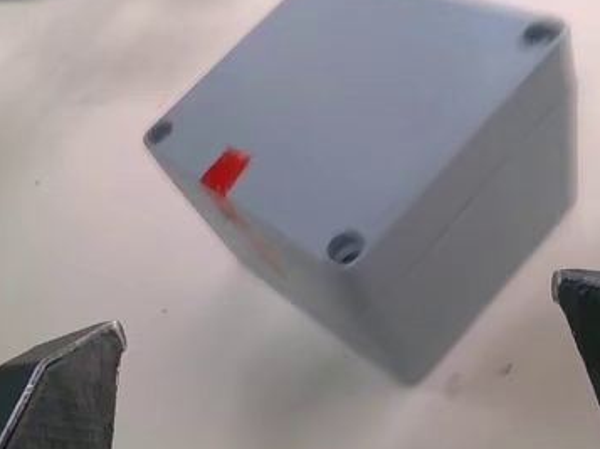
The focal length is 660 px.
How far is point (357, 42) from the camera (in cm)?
15.7
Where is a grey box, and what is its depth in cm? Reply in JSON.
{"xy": [400, 116], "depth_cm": 13.9}
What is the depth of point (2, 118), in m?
0.306
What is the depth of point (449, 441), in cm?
15.5
